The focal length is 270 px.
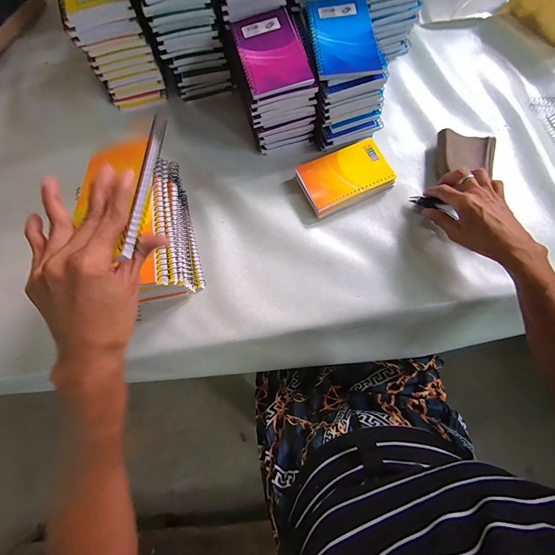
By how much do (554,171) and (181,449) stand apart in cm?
142.7

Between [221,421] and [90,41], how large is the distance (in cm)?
132.4

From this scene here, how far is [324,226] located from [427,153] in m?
0.209

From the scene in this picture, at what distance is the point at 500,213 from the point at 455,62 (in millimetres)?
355

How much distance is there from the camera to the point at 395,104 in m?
0.466

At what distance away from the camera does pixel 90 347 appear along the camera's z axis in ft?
0.653

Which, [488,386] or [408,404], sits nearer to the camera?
[408,404]

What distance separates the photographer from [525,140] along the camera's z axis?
0.440 metres

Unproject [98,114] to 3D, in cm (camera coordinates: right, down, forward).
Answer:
(-32.1, -29.3, 48.2)

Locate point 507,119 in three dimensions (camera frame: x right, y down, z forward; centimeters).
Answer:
(37.7, -26.0, 44.2)

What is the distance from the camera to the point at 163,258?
0.966 ft

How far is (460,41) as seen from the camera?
0.494 m

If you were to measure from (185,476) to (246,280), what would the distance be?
44.56 inches

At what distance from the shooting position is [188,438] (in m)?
1.169

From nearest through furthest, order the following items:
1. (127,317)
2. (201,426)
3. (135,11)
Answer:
(127,317), (135,11), (201,426)

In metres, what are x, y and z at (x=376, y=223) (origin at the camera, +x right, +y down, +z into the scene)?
(0.151, -0.082, 0.411)

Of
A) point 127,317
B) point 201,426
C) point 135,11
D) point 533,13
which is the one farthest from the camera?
point 201,426

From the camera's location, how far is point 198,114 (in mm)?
470

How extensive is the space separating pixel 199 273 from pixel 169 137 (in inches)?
9.56

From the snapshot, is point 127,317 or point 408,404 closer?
point 127,317

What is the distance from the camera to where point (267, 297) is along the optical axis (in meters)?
0.387

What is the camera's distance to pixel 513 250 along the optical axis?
30.4 centimetres

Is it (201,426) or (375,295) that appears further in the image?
(201,426)
